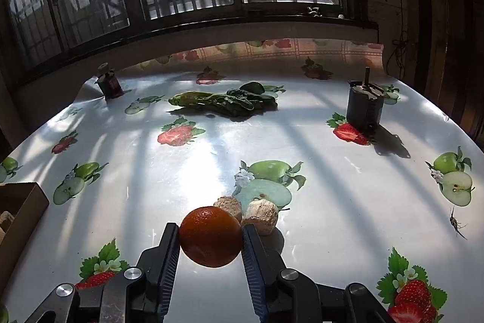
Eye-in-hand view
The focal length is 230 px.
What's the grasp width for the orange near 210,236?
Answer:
Around 1.2 in
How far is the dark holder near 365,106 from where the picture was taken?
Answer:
Around 10.4 in
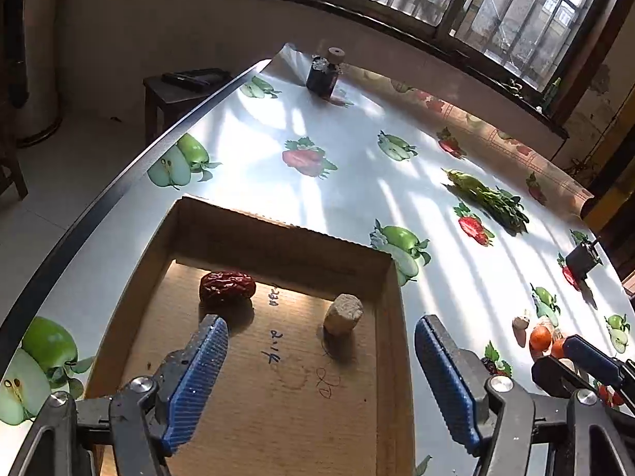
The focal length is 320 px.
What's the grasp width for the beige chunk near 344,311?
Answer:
Around 1.0 in
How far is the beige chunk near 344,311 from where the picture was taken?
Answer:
Around 9.4 in
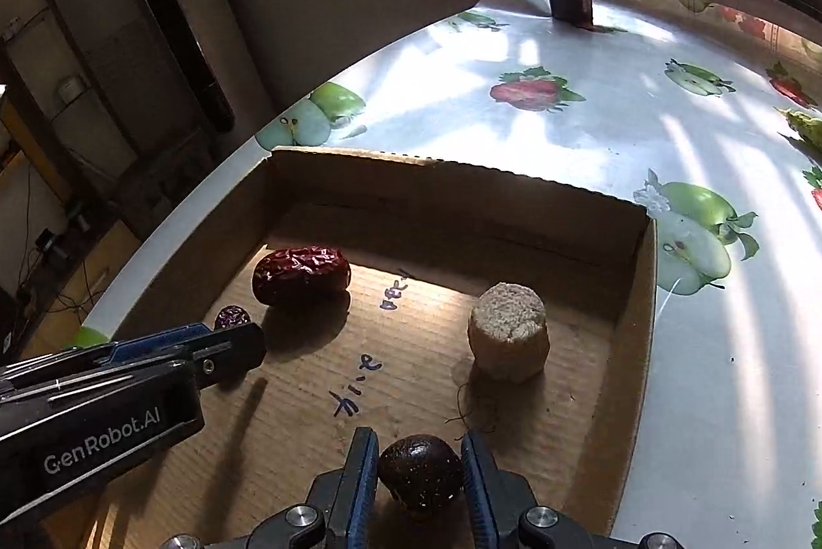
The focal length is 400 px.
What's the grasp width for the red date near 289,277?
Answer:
Around 1.0 in
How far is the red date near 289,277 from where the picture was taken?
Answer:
Around 6.3 in
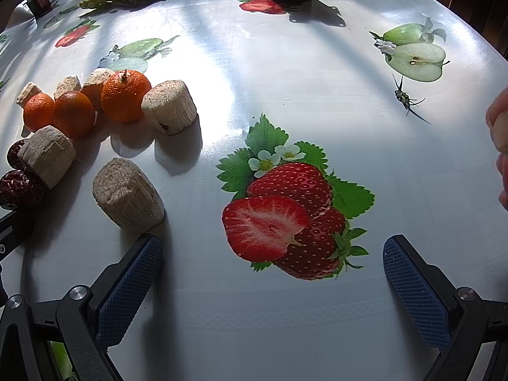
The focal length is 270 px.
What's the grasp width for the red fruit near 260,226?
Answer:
Around 1.4 in
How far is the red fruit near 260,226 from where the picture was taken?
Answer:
Around 4.6 in
